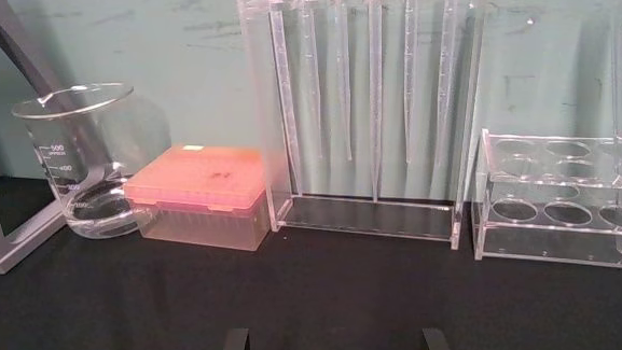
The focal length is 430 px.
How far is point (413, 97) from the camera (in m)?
0.339
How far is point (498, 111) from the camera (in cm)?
33.3
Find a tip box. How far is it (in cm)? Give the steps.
Location: (201, 196)
Endpoints: (125, 194), (265, 199)
Apparent size = √((265 - 125)² + (199 - 194)²) = 140 px
Physical size ≈ 11.8 cm
Depth = focal length × physical size / apparent size = 430 × 11.8 / 140 = 36.2 cm
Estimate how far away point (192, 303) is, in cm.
29.8
